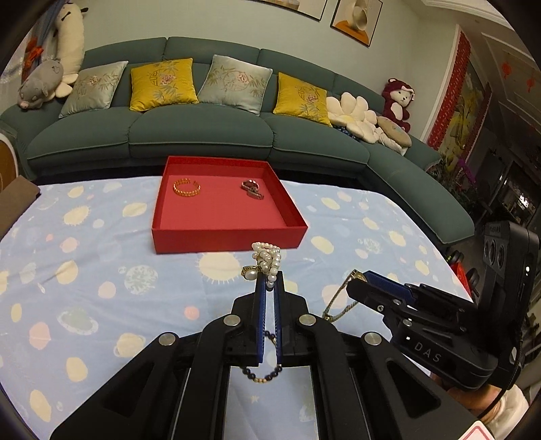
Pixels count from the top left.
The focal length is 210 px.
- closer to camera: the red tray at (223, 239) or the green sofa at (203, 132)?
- The red tray
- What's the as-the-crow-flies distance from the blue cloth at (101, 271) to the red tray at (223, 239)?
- 196 mm
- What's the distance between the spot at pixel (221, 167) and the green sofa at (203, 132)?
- 509 mm
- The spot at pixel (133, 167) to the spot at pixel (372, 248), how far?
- 1099 mm
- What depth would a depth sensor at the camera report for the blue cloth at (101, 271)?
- 224 mm
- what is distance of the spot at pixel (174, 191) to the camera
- 395 mm
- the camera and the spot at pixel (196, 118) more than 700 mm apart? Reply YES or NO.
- YES
